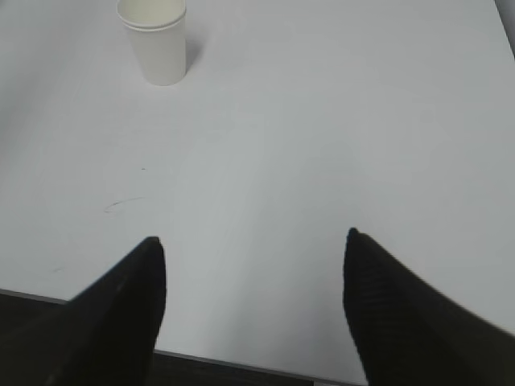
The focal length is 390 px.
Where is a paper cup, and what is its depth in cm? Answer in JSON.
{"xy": [162, 56], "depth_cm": 43.9}
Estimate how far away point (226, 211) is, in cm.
38.6
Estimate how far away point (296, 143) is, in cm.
43.9
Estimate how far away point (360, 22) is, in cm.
57.4
